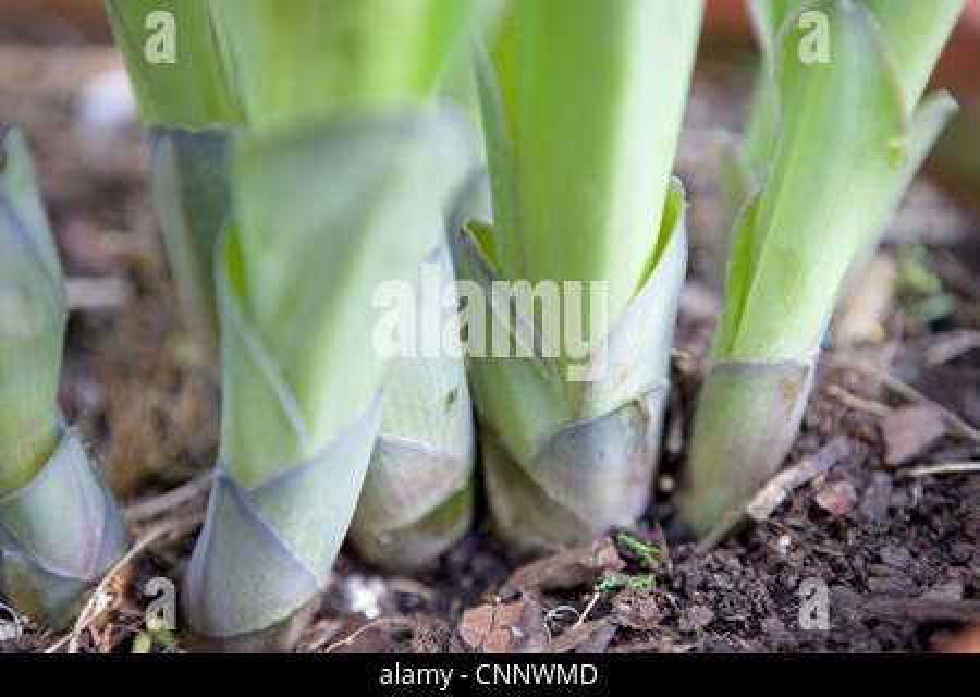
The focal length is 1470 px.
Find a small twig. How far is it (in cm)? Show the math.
Location: (112, 576)
Opposite edges: (51, 652), (197, 517)
Size in pixels = √((197 − 51)² + (652 − 517)²) = 199 px
Actual size ≈ 3.0 cm
Distance from the camera = focal length × actual size ÷ size in pixels = 1470 × 3.0 ÷ 199 = 22.2 cm
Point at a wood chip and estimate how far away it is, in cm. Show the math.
Location: (778, 491)
Opposite edges: (697, 549), (848, 441)
Size in pixels = √((848 − 697)² + (549 − 441)²) = 186 px
Actual size ≈ 3.0 cm
Distance from the camera = focal length × actual size ÷ size in pixels = 1470 × 3.0 ÷ 186 = 23.7 cm
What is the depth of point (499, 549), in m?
0.251
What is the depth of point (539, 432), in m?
0.227
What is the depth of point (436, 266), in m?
0.209
